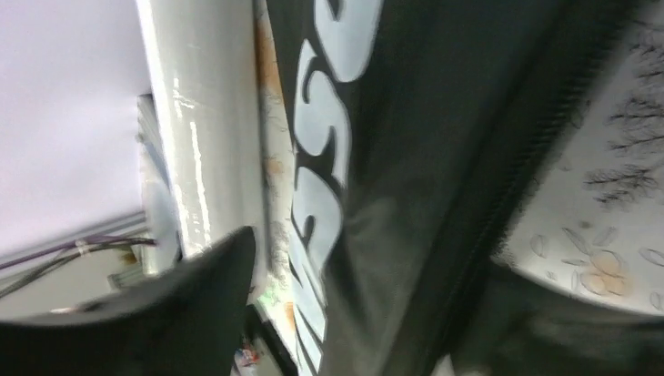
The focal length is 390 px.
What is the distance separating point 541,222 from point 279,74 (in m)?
0.164

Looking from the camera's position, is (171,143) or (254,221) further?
(254,221)

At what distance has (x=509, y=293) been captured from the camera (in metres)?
0.079

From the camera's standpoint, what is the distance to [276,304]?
369 mm

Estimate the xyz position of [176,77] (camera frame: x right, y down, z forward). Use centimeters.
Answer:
(-9.7, -6.9, 24.6)

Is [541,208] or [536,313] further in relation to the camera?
[541,208]

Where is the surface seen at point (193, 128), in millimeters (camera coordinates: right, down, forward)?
(-91, -39, 261)

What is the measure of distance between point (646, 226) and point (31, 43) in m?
0.508

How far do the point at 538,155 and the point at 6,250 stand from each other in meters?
0.739

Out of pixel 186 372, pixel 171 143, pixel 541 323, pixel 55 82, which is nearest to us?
pixel 541 323

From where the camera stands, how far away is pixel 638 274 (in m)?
0.121

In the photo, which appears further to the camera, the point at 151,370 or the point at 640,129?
the point at 640,129

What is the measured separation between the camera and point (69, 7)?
388mm

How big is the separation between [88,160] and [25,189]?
0.279 ft

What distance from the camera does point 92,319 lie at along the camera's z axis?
62mm

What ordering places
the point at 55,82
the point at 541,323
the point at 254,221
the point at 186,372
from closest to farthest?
the point at 541,323, the point at 186,372, the point at 254,221, the point at 55,82

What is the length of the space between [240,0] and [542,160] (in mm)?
191

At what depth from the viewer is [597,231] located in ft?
0.418

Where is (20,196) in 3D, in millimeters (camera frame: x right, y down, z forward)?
(-421, 11, 539)

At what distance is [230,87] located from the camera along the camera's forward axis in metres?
0.255

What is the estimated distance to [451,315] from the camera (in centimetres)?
11.3

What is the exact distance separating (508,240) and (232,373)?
0.369 feet

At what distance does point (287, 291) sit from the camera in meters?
0.341
